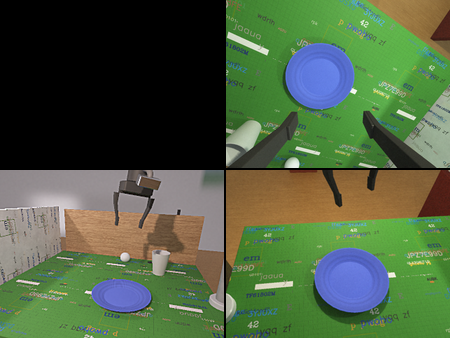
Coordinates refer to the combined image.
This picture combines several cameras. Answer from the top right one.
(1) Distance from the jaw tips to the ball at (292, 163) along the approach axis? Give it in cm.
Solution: 23.5
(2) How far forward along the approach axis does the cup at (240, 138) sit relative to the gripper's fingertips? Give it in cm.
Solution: 16.0
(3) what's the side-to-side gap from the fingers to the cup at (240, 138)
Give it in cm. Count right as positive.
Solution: -24.9
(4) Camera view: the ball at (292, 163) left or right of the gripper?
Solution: left
